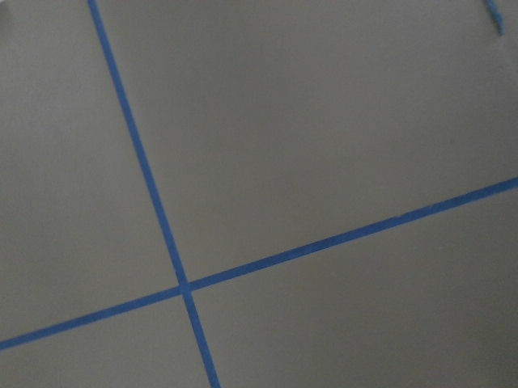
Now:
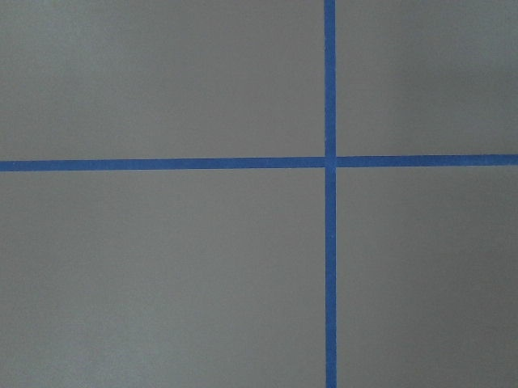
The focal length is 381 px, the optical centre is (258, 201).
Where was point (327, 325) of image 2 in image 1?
out of view
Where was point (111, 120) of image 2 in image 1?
[8, 326]
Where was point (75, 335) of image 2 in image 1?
out of view
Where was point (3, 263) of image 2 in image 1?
out of view
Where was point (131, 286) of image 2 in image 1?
out of view
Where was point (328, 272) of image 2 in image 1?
out of view
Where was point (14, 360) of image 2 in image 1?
out of view
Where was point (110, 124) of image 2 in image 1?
[8, 330]
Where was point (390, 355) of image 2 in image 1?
out of view
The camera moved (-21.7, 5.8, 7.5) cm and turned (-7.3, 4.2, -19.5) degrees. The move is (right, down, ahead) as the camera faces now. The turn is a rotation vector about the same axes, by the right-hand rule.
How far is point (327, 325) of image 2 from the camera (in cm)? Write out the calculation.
Same point in image 1: out of view, so can't triangulate
Depth ≈ 36.2 cm
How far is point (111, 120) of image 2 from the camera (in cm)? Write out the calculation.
Same point in image 1: (8, 326)
Lens distortion: small
Corrected for the turn = (8, 326) rotated by (7.3, -4.2, 19.5) degrees = (-49, 183)
Parallax in x = -49 - 111 = -160 px
Pixels from centre = -49 - 258 = -307 px
Depth = (focal length · move right - pixels from centre · move ahead) / parallax = (381 · (-21.7) - (-307) · 7.5) / (-160) = (-8267.7 - (-2302.5)) / (-160) = -5965.2 / (-160) = 37.3 cm
